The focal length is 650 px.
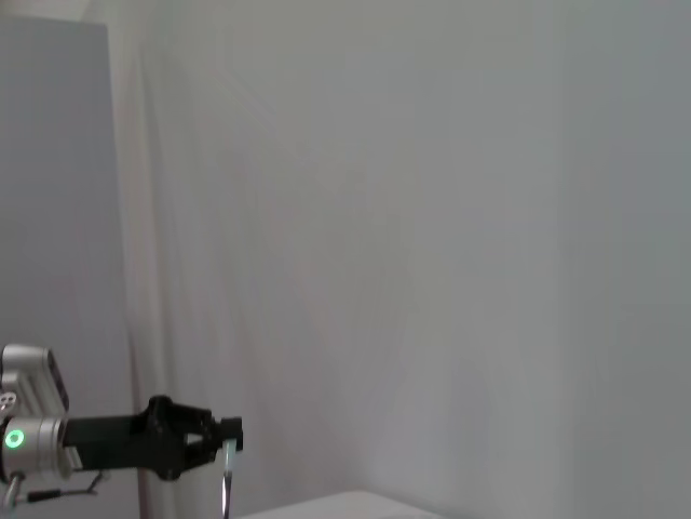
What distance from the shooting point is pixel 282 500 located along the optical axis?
3.656 feet

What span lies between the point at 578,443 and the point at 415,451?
0.812 feet

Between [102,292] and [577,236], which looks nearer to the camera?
[577,236]

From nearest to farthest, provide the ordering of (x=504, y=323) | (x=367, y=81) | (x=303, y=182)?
(x=504, y=323) < (x=367, y=81) < (x=303, y=182)

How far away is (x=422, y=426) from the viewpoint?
806 millimetres

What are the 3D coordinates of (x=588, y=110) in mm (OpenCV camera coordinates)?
(213, -136, 596)

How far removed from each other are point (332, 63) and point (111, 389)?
96.5 centimetres

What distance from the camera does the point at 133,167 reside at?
1644mm

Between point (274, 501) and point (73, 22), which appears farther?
point (73, 22)

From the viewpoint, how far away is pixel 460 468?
75.6cm

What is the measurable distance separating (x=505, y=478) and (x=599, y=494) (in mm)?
114

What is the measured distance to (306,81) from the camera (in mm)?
975

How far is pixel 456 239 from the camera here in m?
0.739

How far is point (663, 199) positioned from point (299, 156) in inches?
22.81

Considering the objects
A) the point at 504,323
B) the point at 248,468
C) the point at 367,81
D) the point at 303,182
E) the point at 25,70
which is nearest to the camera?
the point at 504,323

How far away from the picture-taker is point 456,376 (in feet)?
2.469

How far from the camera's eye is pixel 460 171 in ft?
2.388

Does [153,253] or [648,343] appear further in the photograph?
[153,253]

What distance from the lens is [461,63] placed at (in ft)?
2.356

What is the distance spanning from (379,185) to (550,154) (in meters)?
0.265

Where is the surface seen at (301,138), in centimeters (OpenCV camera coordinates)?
(-7.8, -18.6, 99.7)

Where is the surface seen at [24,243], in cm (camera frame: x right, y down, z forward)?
(-71.5, -3.7, 143.6)

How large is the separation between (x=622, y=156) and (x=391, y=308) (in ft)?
1.179
